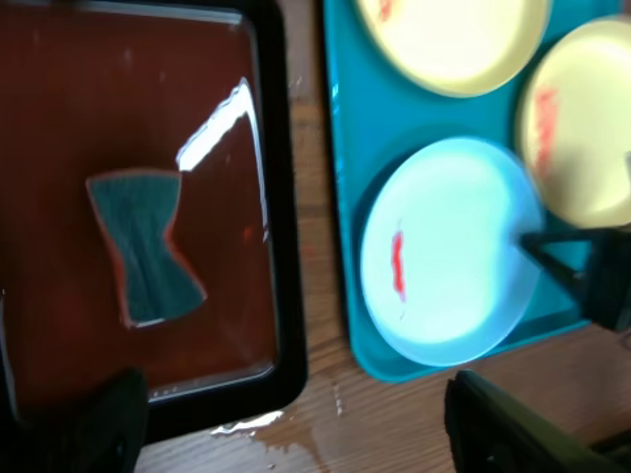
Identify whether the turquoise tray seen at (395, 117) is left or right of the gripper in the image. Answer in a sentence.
From the hand's current position, the turquoise tray seen at (395, 117) is to the right.
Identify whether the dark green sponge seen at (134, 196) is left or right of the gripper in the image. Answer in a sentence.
From the hand's current position, the dark green sponge seen at (134, 196) is to the left.
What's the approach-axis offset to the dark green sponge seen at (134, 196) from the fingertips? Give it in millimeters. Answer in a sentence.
The forward offset of the dark green sponge seen at (134, 196) from the gripper's fingertips along the gripper's axis is 160 mm.
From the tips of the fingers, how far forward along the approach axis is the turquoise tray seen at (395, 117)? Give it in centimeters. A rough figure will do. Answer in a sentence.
The axial distance from the jaws to the turquoise tray seen at (395, 117) is 27 cm.
